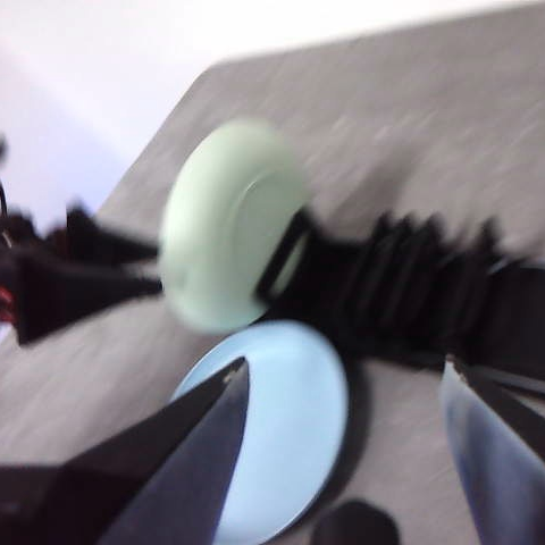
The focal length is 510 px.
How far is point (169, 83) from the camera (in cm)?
115.0
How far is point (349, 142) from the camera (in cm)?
66.3
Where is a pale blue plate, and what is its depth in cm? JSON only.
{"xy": [299, 391], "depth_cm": 47.6}
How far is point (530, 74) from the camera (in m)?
0.571
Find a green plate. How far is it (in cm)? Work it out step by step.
Location: (239, 192)
Edges: (189, 325), (266, 125)
Apparent size = √((266 - 189)² + (325 - 125)²) = 214 px
Real size ≈ 18.5 cm
Depth = focal length · real size / apparent size = 510 · 18.5 / 214 = 44.1 cm
